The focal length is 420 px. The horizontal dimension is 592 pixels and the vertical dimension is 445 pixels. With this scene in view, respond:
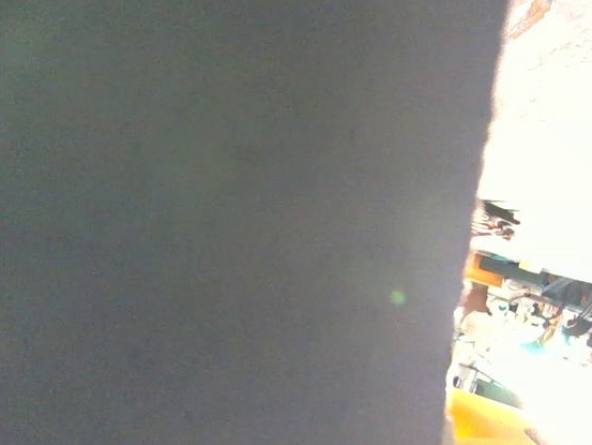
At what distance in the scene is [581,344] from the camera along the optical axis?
9.917 feet

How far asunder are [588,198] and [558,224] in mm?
144

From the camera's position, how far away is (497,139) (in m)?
0.255

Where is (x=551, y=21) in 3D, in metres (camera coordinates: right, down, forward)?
(0.082, -0.064, 0.134)

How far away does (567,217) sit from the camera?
39.5cm

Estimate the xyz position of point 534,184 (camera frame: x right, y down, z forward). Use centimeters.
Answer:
(18.4, -2.9, 32.2)

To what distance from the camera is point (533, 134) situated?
22.7 cm

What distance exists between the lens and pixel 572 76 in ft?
0.526

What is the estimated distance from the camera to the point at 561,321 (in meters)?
3.110

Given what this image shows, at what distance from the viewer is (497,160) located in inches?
11.64

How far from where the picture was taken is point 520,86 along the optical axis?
0.181 metres

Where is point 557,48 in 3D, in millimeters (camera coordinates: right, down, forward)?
(91, -61, 146)

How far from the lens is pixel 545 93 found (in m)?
0.180
